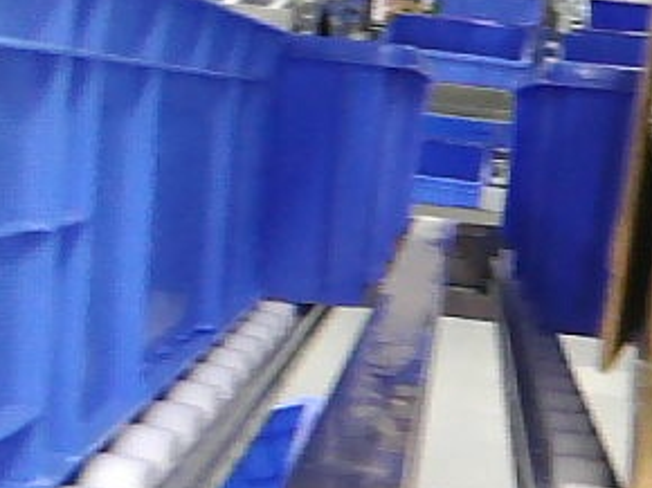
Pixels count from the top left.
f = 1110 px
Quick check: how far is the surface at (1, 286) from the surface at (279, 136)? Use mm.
403
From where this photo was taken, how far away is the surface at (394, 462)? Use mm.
359
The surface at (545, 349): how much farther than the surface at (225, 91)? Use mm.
87
